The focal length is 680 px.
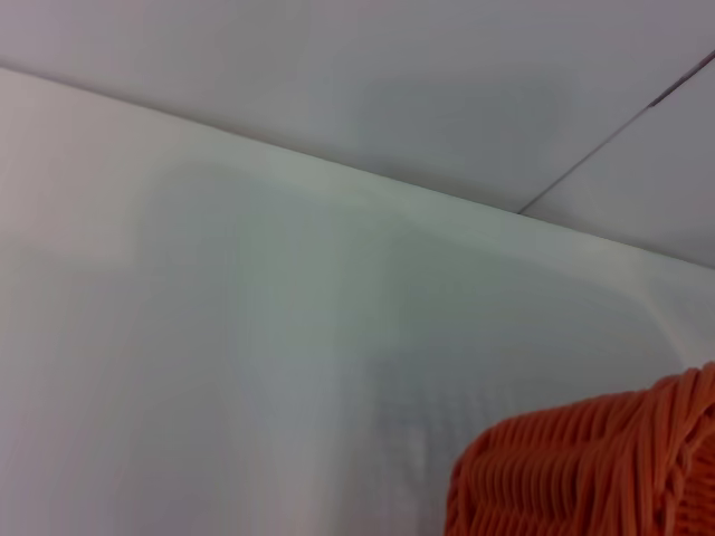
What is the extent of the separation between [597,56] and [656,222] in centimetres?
16.8

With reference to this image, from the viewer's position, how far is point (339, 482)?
28.7cm

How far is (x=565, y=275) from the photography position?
419 mm

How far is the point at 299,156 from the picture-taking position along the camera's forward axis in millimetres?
363

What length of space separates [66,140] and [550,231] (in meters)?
0.285

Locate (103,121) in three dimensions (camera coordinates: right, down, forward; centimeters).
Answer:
(-11.4, -7.0, 31.9)

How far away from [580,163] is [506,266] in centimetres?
7.1

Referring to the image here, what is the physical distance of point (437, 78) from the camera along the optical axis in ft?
1.082

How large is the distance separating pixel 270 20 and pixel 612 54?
15.6cm

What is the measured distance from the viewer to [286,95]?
33.8cm

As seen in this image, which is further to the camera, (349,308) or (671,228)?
(671,228)

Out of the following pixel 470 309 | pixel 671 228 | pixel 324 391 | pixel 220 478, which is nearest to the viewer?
pixel 220 478

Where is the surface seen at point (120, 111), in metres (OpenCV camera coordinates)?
(-0.109, -0.076, 0.325)

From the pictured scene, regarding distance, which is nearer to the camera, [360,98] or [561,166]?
[360,98]

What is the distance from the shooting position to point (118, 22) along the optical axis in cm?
29.7

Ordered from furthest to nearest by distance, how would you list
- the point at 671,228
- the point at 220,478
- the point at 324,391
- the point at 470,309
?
the point at 671,228 → the point at 470,309 → the point at 324,391 → the point at 220,478

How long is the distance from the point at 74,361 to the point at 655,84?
292 mm

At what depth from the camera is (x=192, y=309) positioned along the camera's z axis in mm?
293

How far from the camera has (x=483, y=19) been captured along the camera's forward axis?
0.987 feet

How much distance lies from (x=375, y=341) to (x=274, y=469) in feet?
0.272

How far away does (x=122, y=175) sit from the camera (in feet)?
1.016

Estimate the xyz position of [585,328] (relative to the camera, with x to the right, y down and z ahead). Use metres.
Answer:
(0.140, 0.034, 0.405)
